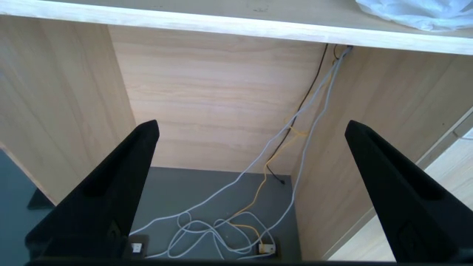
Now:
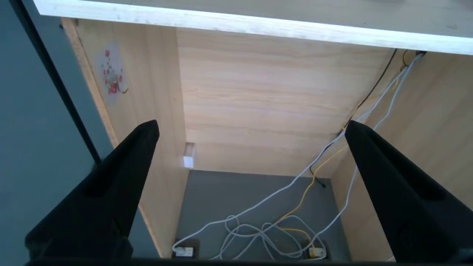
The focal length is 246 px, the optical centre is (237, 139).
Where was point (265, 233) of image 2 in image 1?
[216, 229]
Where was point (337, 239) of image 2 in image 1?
[289, 236]
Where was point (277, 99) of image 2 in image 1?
[220, 94]
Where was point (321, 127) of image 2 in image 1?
[271, 123]
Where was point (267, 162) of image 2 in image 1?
[224, 158]
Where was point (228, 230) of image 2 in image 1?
[179, 226]
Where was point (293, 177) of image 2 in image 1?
[253, 174]
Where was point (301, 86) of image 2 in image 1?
[242, 81]
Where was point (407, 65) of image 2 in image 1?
[338, 58]
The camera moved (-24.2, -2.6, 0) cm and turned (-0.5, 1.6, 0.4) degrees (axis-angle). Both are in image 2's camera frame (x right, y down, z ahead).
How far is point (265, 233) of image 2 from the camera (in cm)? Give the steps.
In image 1: (216, 229)
Lens distortion: small
With the camera's turn undone = (216, 229) rotated by (0.5, -1.6, -0.4) degrees = (210, 227)
Shift in x = 210 − 265 = -55 px
Pixels from centre = 210 − 237 = -27 px
Depth = (focal length × move right − pixels from centre × move ahead) / shift = (246 × (-24.2) − (-27) × 0) / (-55) = (-5953.2 − 0) / (-55) = -5953.2 / (-55) = 108.2 cm
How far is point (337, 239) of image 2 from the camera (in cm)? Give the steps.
In image 1: (289, 236)
Lens distortion: small
With the camera's turn undone = (289, 236) rotated by (0.5, -1.6, -0.4) degrees = (282, 233)
Shift in x = 282 − 337 = -55 px
Pixels from centre = 282 − 237 = 45 px
Depth = (focal length × move right − pixels from centre × move ahead) / shift = (246 × (-24.2) − 45 × 0) / (-55) = (-5953.2 − 0) / (-55) = -5953.2 / (-55) = 108.2 cm
